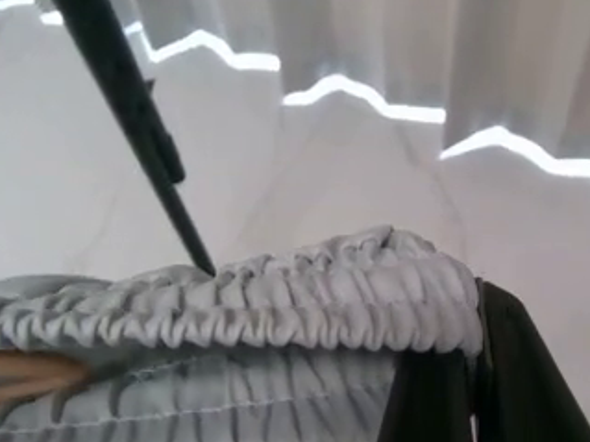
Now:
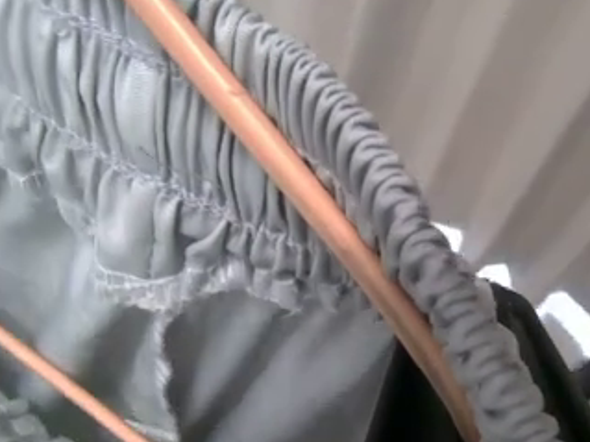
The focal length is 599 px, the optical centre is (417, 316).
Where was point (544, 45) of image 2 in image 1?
out of view
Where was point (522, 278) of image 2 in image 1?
out of view
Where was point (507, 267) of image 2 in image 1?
out of view
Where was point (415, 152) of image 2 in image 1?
[550, 77]
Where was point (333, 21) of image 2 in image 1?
out of view
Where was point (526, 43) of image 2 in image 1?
out of view
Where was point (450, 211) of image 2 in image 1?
out of view
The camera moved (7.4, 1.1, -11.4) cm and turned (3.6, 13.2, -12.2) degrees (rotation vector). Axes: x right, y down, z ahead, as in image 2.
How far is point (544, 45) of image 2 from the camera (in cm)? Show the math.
Match in image 1: out of view, so can't triangulate
Depth by eye ≈ 102.1 cm
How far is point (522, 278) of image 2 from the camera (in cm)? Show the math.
Match in image 1: out of view, so can't triangulate
Depth by eye ≈ 144.8 cm
